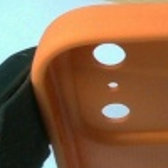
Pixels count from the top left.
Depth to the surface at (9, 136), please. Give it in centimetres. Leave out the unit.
7.5

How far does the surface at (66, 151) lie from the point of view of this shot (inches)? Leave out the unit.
3.7

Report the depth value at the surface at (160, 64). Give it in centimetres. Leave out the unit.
8.0

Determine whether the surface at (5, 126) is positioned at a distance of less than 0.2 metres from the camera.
yes

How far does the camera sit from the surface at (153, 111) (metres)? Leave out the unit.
0.090

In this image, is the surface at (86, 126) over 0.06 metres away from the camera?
yes

